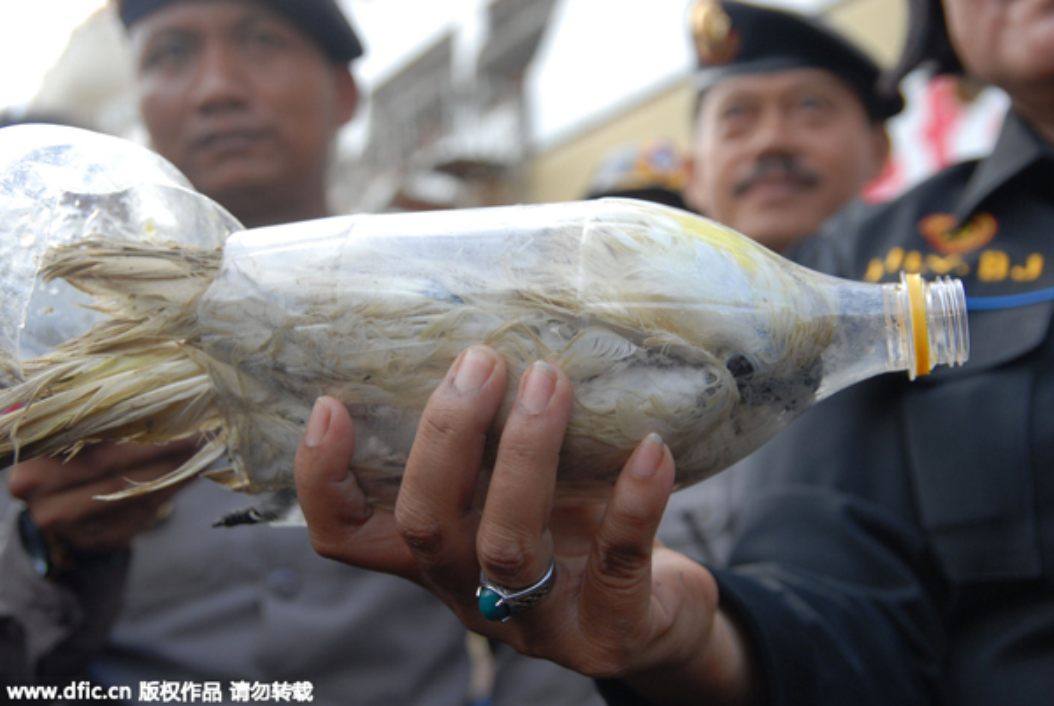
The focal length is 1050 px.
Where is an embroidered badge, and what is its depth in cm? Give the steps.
Position in the image: (958, 236)
Edges: (921, 232), (998, 229)
Span in pixels = √((998 − 921)² + (232 − 229)²) = 77 px
Physical span ≈ 4.0 cm
Distance from the camera = focal length × physical span ÷ span in pixels = 1050 × 4.0 ÷ 77 = 54.5 cm
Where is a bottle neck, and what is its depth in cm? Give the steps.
Position in the image: (930, 324)
Edges: (926, 281), (928, 373)
Span in pixels = √((928 − 926)² + (373 − 281)²) = 92 px
Physical span ≈ 3.1 cm
Distance from the camera = focal length × physical span ÷ span in pixels = 1050 × 3.1 ÷ 92 = 35.4 cm
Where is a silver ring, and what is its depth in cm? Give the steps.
Position in the image: (512, 597)
Edges: (480, 606), (555, 580)
Span in pixels = √((555 − 480)² + (606 − 580)²) = 79 px
Physical span ≈ 2.7 cm
Distance from the camera = focal length × physical span ÷ span in pixels = 1050 × 2.7 ÷ 79 = 35.9 cm
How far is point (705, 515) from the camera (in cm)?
77.1
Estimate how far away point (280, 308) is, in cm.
34.8
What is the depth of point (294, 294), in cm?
34.6
